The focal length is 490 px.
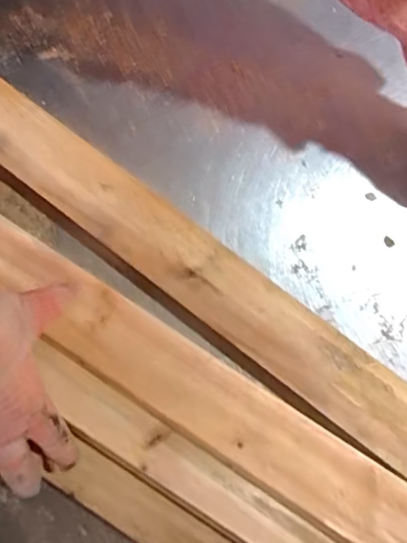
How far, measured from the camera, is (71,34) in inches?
16.59

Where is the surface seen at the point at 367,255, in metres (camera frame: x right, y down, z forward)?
(0.140, -0.019, 0.444)

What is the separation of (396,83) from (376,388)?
26.6 centimetres

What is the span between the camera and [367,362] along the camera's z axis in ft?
1.389

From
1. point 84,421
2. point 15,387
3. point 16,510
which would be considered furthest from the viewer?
point 16,510

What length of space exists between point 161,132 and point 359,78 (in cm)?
19.2

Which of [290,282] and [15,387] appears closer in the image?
[15,387]

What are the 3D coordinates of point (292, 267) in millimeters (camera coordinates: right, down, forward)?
(75, -8, 437)

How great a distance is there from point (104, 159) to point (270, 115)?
0.158 meters

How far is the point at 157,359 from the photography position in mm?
396

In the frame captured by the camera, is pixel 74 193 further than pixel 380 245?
No

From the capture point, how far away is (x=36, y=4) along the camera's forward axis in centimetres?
42.0

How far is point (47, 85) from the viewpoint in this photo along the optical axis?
0.423 meters

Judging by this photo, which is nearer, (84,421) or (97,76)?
(84,421)

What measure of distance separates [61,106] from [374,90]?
28.9cm

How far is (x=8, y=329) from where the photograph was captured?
1.106 ft

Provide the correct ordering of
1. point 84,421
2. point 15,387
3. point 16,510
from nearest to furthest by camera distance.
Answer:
point 15,387 < point 84,421 < point 16,510

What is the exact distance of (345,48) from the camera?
0.443m

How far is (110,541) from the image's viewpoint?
425 millimetres

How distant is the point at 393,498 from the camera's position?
0.413 m

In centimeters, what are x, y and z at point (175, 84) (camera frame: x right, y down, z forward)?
(-2.5, -17.5, 43.3)

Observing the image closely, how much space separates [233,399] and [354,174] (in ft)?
0.713

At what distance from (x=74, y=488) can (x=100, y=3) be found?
0.409 meters
